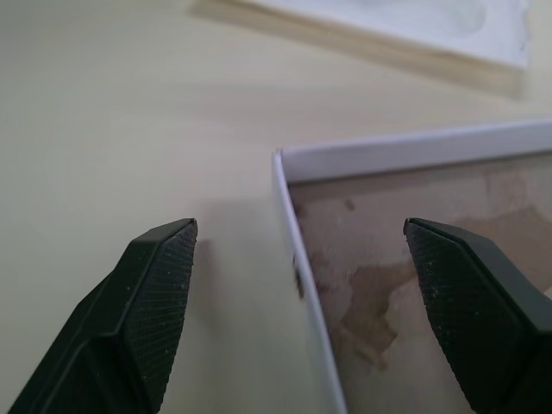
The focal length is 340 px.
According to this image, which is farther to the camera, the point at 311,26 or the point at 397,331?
the point at 311,26

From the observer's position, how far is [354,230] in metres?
0.111

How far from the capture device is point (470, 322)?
69 mm

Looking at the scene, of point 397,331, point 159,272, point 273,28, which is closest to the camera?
point 159,272

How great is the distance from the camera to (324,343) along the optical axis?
3.32 inches

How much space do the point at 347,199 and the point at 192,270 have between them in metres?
0.056

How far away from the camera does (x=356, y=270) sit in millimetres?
105

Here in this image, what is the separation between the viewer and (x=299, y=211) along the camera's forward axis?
111 mm

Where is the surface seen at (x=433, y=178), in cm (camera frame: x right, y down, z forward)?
(6.1, -1.0, 12.7)

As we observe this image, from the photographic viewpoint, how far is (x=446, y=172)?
129 mm

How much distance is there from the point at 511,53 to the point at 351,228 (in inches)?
5.22

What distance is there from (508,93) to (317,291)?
13.5 cm

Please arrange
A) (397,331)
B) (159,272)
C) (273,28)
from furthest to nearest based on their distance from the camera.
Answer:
1. (273,28)
2. (397,331)
3. (159,272)

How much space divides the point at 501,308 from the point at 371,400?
43 millimetres

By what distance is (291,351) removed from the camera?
9.2cm

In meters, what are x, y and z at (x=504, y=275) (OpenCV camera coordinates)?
(0.044, 0.013, 0.064)

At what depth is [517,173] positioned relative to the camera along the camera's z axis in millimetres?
133

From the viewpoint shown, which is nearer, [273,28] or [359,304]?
[359,304]

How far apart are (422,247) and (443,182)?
0.166 ft

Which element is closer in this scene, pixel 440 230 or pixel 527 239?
pixel 440 230

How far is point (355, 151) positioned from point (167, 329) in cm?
7.9

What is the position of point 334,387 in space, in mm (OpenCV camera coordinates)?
(15, 43, 79)

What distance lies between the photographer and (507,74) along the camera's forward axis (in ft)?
0.525
